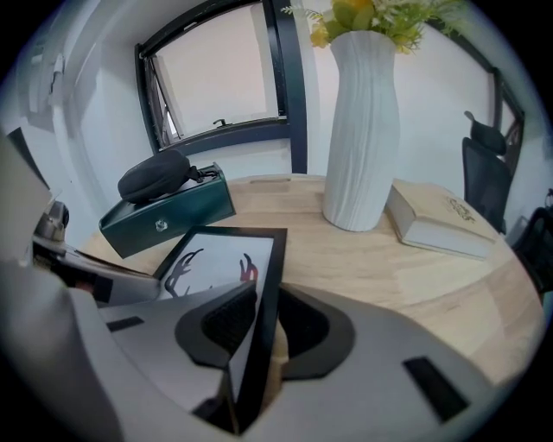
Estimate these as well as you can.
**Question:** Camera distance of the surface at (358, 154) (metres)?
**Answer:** I'd say 0.113 metres.

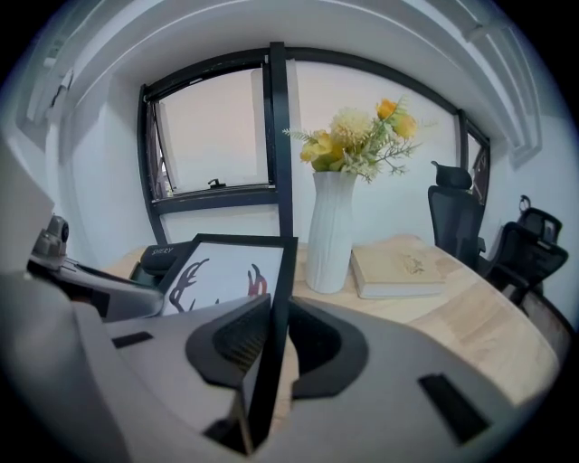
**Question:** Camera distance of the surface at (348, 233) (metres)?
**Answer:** I'd say 0.226 metres.

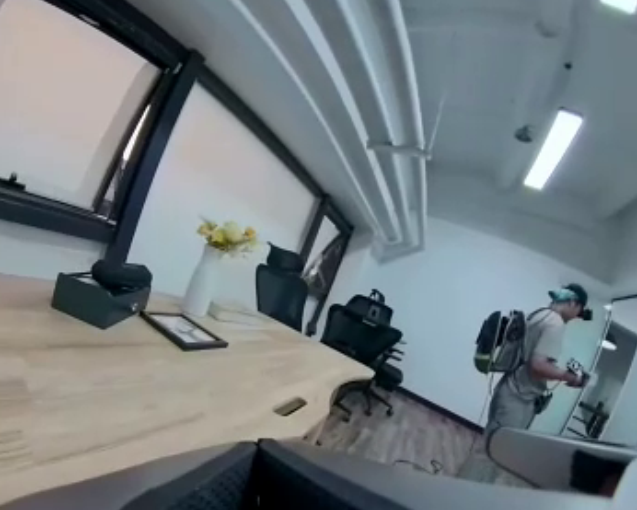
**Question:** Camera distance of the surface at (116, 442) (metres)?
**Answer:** I'd say 0.197 metres.

